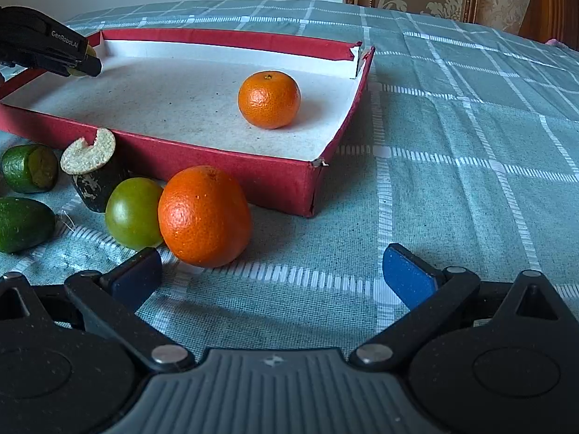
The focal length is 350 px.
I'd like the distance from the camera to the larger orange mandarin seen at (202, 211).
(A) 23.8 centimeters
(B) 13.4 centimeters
(B) 13.4 centimeters
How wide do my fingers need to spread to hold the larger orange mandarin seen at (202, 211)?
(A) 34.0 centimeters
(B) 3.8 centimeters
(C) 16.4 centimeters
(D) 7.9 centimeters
(B) 3.8 centimeters
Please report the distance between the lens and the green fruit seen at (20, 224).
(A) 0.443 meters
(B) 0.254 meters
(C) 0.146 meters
(C) 0.146 meters
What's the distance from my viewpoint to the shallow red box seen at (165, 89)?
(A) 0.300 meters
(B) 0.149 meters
(A) 0.300 meters
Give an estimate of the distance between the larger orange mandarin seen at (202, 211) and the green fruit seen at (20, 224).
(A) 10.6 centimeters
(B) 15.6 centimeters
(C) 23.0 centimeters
(A) 10.6 centimeters
